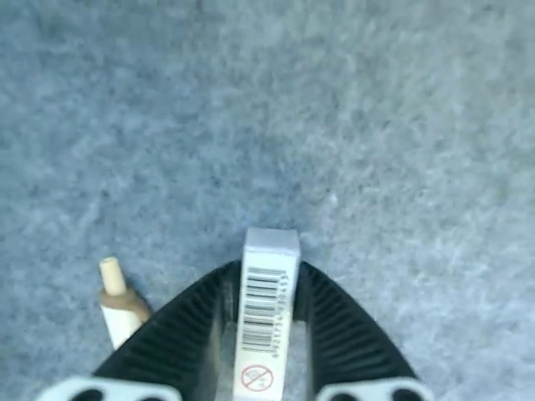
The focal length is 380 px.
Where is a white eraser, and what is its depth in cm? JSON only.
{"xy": [269, 302], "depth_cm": 10.9}
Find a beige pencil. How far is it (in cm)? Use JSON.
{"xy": [118, 308], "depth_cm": 12.0}
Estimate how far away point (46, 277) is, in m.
0.126
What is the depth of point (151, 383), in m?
0.076
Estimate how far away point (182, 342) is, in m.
0.089
